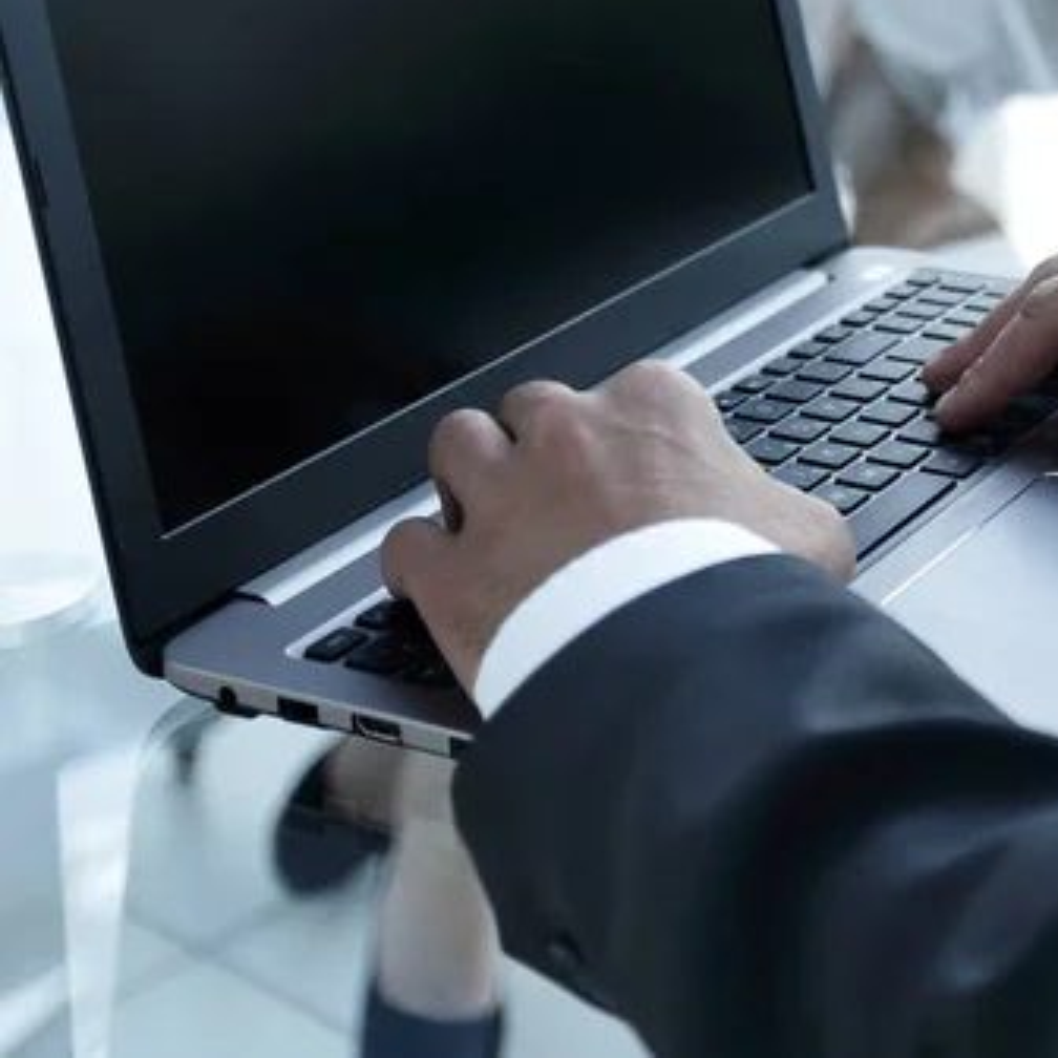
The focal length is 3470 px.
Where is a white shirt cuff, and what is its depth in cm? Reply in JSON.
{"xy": [602, 596], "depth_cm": 86.2}
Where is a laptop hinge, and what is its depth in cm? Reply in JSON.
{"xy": [426, 495], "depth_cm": 106.2}
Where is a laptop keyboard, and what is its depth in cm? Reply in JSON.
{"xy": [813, 439], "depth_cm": 111.1}
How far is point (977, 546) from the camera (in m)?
1.044
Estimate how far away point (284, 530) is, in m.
1.013
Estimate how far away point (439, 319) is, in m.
1.080
